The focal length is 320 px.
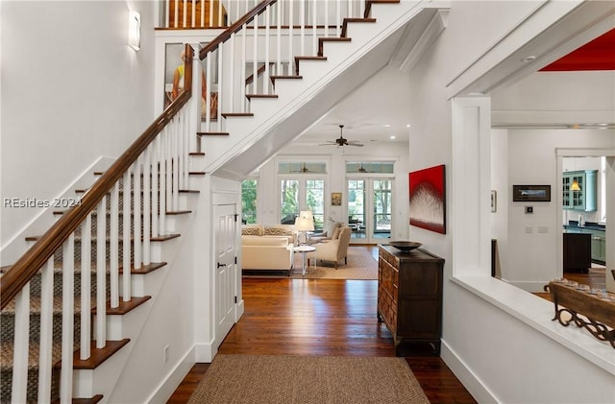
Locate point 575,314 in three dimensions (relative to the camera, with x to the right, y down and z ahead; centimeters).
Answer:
(136, 57, 162)

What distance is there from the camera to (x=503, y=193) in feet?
16.7

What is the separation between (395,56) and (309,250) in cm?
387

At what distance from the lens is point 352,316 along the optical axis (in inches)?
159

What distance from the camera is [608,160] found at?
198 inches

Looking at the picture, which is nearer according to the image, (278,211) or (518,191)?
(518,191)

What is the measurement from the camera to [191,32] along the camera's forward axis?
4.09 metres

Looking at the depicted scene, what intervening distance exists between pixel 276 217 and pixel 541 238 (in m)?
7.05

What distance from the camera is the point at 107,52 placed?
10.6 ft

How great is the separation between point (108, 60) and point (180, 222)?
6.66 ft

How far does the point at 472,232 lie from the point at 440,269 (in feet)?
1.53

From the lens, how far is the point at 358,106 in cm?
642

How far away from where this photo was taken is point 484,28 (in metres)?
2.18

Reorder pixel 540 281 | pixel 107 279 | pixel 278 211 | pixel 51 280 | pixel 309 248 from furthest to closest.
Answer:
pixel 278 211 > pixel 309 248 > pixel 540 281 > pixel 107 279 > pixel 51 280

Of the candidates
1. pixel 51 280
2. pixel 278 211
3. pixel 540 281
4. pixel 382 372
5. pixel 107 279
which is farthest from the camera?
pixel 278 211

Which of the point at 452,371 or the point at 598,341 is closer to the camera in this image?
the point at 598,341

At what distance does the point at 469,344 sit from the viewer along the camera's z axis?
8.19 ft

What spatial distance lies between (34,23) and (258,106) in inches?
69.4

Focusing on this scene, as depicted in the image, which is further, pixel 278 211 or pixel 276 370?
pixel 278 211

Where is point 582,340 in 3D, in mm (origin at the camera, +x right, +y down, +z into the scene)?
(1292, 650, 1492)

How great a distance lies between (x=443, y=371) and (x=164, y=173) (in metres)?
2.81

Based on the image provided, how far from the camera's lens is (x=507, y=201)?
4996 millimetres

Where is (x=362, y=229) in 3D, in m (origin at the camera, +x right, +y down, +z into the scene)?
(1.84, 0.93, 10.61)
